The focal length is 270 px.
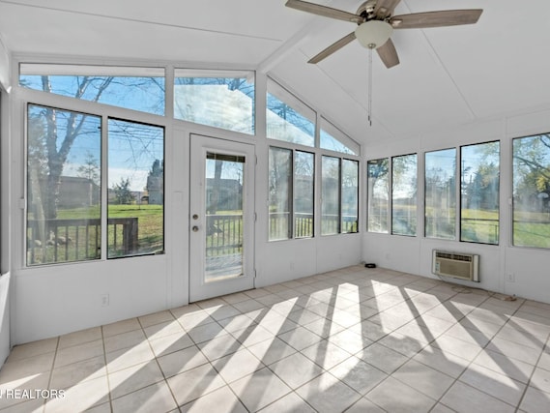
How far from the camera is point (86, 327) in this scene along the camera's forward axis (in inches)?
112

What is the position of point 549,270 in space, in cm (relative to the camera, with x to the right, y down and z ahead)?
(356, 83, 339)

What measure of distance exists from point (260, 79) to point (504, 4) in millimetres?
2868

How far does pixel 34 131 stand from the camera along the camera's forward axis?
106 inches

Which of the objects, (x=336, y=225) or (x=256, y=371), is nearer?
(x=256, y=371)

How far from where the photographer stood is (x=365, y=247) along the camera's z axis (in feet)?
18.4

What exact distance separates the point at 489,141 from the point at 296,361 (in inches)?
162

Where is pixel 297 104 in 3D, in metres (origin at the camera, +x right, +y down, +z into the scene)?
(0.39, -1.73, 4.66)

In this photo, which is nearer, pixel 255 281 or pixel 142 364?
pixel 142 364

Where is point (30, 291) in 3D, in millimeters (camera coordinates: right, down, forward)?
(-2241, 782, 2629)

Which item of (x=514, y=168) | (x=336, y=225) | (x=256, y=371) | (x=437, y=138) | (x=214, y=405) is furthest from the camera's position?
(x=336, y=225)

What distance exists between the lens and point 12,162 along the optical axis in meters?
2.54

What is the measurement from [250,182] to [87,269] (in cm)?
218

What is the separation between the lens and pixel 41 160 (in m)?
2.72

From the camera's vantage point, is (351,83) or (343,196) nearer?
(351,83)

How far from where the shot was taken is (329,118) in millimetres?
5052

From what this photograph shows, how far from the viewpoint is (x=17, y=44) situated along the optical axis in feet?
8.27

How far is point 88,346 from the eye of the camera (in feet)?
8.30

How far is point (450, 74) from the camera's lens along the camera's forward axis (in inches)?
130

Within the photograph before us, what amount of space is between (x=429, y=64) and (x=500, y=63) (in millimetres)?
719

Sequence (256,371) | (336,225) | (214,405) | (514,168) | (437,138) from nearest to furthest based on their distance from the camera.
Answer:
1. (214,405)
2. (256,371)
3. (514,168)
4. (437,138)
5. (336,225)

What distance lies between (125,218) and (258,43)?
2.61m

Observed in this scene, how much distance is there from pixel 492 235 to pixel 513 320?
56.4 inches
